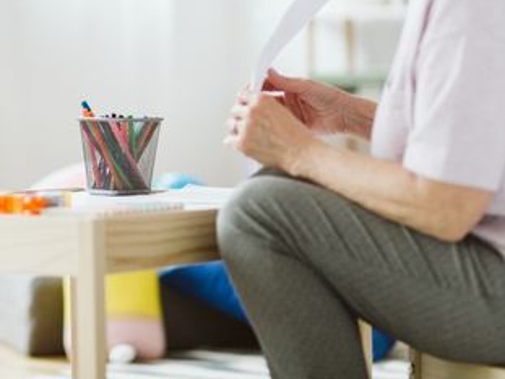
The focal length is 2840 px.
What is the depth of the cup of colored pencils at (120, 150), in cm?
350.5
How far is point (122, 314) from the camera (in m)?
4.746
